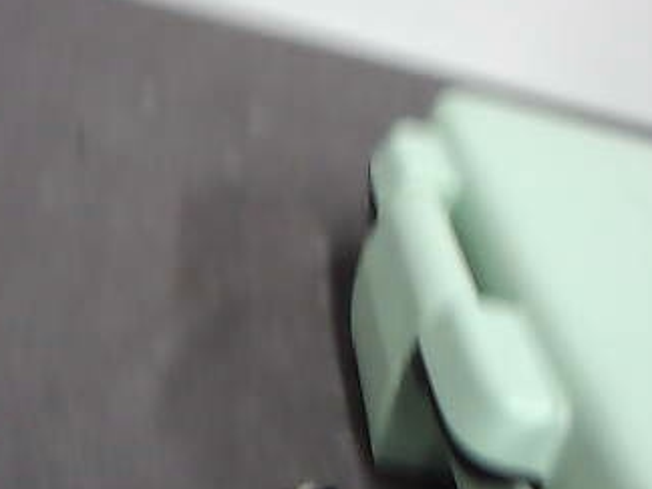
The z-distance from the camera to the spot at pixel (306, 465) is 11.8 in.
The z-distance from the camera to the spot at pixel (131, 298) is 13.5 in.
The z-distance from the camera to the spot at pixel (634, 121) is 30.2 in.
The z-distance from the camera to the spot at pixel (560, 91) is 30.0 in.
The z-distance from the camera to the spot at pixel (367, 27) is 28.3 in.
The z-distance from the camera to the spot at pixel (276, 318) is 14.3 in.
